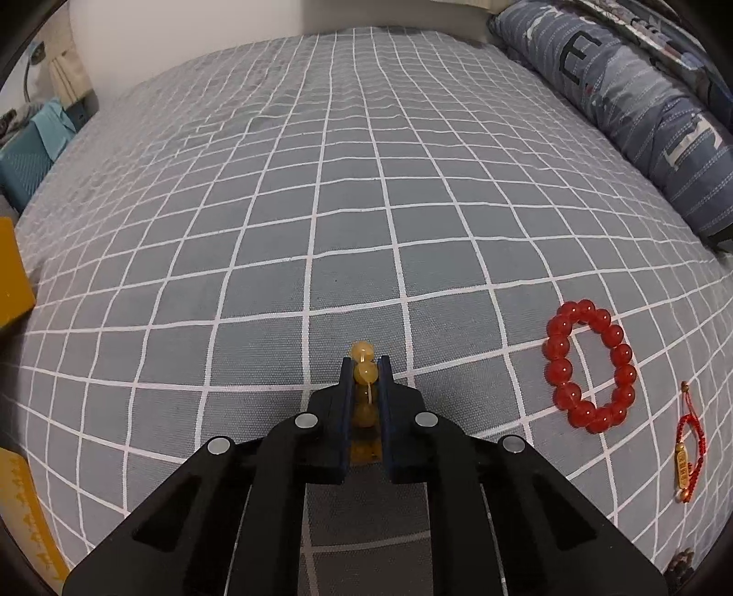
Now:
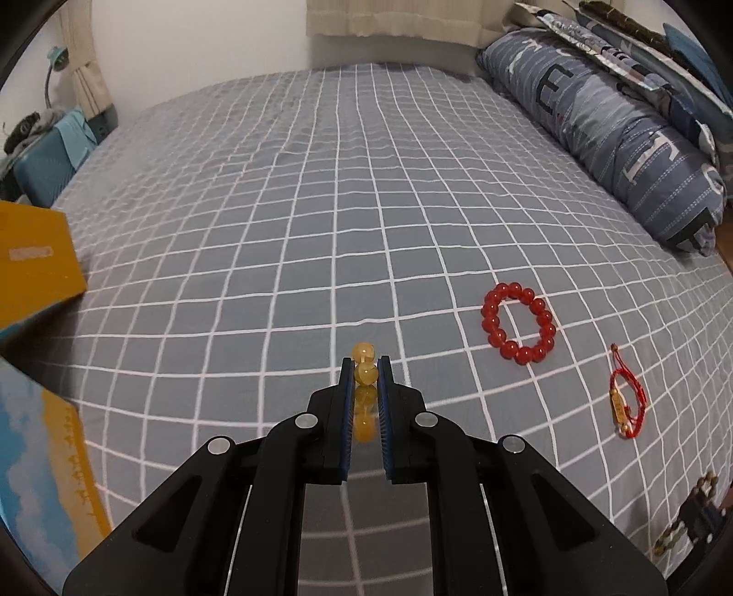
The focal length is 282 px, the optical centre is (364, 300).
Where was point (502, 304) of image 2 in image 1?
[572, 334]
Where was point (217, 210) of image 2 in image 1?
[167, 194]
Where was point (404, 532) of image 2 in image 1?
out of view
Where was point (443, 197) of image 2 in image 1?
[470, 166]
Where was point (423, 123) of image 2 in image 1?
[433, 83]
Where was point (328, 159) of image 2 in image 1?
[315, 120]
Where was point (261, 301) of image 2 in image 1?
[196, 335]
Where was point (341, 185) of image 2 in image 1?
[328, 150]
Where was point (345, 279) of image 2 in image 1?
[325, 297]
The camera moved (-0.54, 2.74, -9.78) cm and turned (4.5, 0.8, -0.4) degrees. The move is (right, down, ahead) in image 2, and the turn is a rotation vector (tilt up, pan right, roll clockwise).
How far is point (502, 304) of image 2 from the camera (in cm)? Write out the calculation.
Same point in image 1: (572, 334)
Lens distortion: too large to triangulate
Depth ≈ 22.6 cm
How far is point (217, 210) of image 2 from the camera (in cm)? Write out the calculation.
Same point in image 1: (167, 194)
Lens distortion: too large to triangulate
Depth ≈ 31.6 cm
